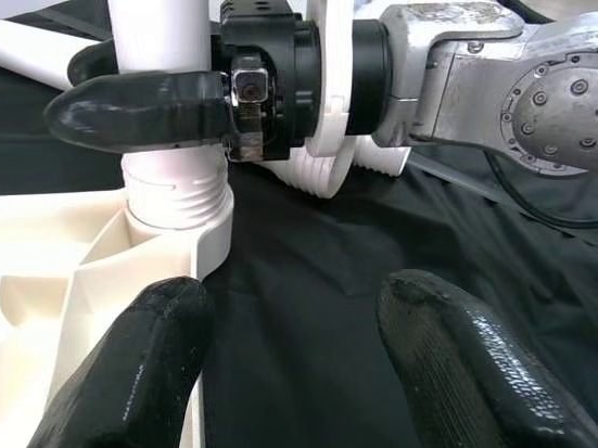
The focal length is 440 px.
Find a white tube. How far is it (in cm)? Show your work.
Position in the image: (35, 53)
Edge pixels: (11, 69), (21, 25)
Size in pixels = sqrt((21 - 11)^2 + (69 - 25)^2) = 45 px
Physical size ≈ 3.9 cm
Depth = focal length * physical size / size in pixels = 440 * 3.9 / 45 = 38.1 cm
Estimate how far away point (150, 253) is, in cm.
21.1
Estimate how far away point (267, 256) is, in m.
0.274
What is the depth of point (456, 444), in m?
0.068
